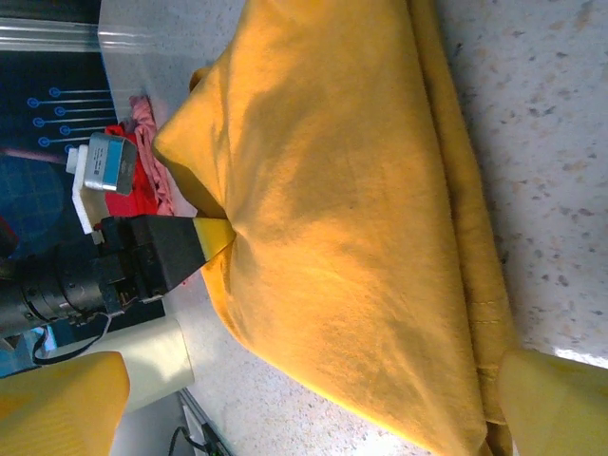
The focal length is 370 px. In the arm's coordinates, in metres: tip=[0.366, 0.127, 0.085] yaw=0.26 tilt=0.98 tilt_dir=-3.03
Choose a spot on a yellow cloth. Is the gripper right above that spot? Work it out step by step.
Yellow cloth: pixel (319, 137)
Going straight down, the gripper lands at: (460, 299)
Gap right in the image: about -0.069 m
Gap up in the image: about 0.049 m
Image right, in the arm's axes = (cos(yaw), sin(yaw)) = (cos(0.26), sin(0.26)) = (0.966, 0.257)
Image up, in the arm's axes = (-sin(yaw), cos(yaw)) = (-0.257, 0.966)
Move = gap right * image right + gap up * image up = -0.069 * (0.966, 0.257) + 0.049 * (-0.257, 0.966) = (-0.079, 0.030) m
Target = tip + move = (0.366, 0.127) + (-0.079, 0.030) = (0.287, 0.157) m
Distance to move = sqrt((-0.079)^2 + 0.030^2) = 0.085 m
Lined up (within 0.02 m)? 0.085 >= 0.02, so no
